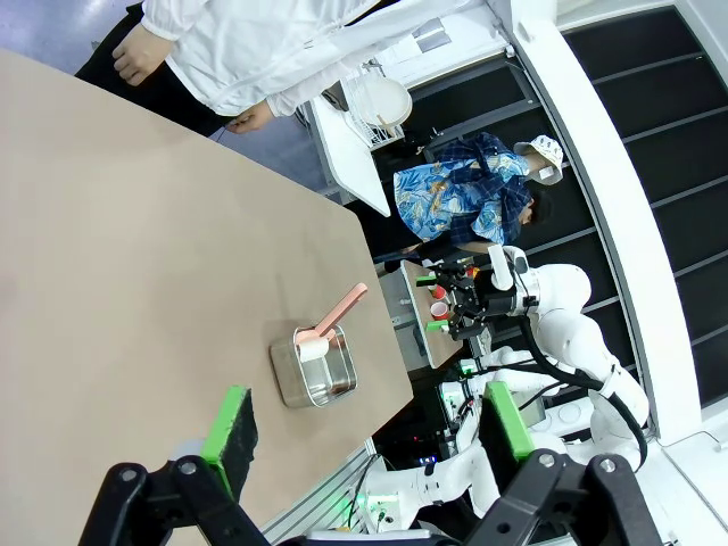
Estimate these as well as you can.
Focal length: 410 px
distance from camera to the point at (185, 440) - 407 mm
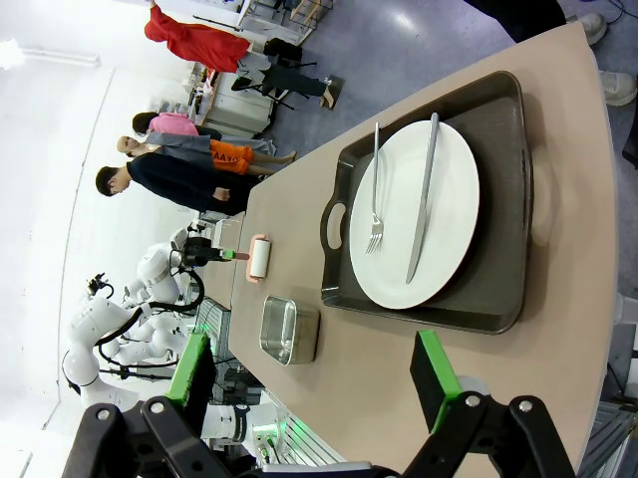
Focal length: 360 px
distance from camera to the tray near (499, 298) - 341 mm
